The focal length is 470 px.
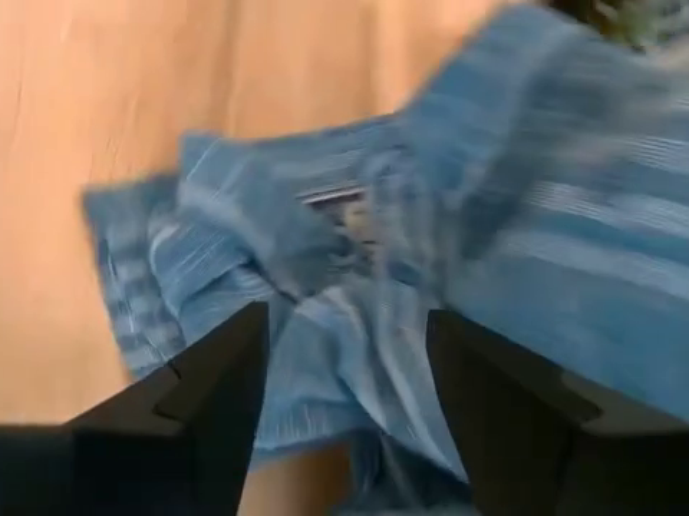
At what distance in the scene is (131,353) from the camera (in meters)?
0.210

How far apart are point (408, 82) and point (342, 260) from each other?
0.199m

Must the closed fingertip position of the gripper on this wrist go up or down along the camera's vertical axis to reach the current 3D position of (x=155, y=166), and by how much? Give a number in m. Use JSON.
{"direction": "up", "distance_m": 0.067}

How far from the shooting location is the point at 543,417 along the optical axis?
2.63 inches

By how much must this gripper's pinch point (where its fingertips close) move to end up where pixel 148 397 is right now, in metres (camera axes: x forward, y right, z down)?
(-0.048, -0.027, 0.001)

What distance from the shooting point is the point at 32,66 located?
210mm

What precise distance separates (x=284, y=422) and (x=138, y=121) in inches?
6.75

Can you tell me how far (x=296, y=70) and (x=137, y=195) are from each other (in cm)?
14.3

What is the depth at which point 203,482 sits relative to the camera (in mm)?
67

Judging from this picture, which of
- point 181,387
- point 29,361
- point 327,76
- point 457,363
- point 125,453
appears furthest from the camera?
point 327,76

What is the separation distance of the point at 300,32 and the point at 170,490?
0.318 metres

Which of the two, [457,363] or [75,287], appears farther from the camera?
[75,287]

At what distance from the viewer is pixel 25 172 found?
7.88 inches

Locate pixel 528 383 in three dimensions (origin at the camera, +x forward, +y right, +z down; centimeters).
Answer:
(7.2, 2.7, 1.9)

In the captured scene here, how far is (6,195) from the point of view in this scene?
0.194 meters

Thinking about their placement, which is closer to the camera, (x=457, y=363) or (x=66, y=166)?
(x=457, y=363)

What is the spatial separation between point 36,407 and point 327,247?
0.150 metres

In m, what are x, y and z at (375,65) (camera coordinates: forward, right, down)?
(0.351, 0.022, -0.145)

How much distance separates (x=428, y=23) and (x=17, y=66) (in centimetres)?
31.2

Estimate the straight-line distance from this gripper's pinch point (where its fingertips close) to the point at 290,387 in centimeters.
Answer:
10.2

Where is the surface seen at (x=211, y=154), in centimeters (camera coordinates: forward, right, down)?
(22.5, -6.6, -5.2)

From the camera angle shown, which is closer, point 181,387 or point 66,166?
point 181,387

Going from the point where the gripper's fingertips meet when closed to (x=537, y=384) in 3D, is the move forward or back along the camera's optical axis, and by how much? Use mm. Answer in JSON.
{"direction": "back", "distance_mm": 38}

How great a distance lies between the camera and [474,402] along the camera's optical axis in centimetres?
8.6

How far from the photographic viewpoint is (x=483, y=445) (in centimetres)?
8.3

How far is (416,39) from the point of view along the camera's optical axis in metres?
0.383

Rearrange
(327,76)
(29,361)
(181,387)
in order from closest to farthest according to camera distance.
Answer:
(181,387)
(29,361)
(327,76)
